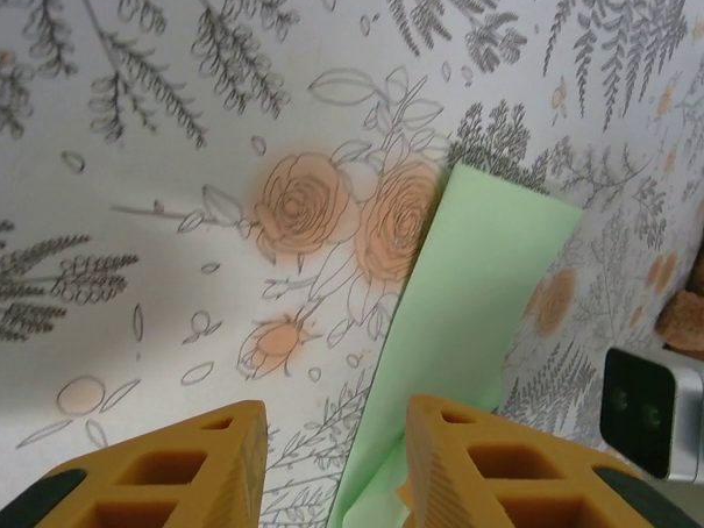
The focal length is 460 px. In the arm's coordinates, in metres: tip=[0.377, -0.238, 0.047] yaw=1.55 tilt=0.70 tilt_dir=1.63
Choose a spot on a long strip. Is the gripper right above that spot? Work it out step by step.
Long strip: pixel (477, 284)
Spot straight below the gripper: (247, 345)
Offset right in the picture ≈ 0.103 m
Offset up in the picture ≈ -0.017 m, ignoring height (the point only appears above the landing spot because of the viewpoint)
Picture right, in the arm's axes = (cos(yaw), sin(yaw)) = (cos(1.55), sin(1.55)) = (0.021, 1.000)
Picture up, in the arm's axes = (-sin(yaw), cos(yaw)) = (-1.000, 0.021)
Move = offset right * picture right + offset up * picture up = 0.103 * (0.021, 1.000) + (-0.017) * (-1.000, 0.021) = (0.019, 0.103) m
Goal = tip + move = (0.377, -0.238) + (0.019, 0.103) = (0.396, -0.135) m
Distance to move = sqrt(0.019^2 + 0.103^2) = 0.105 m
Lined up (within 0.02 m)? 0.105 >= 0.02, so no
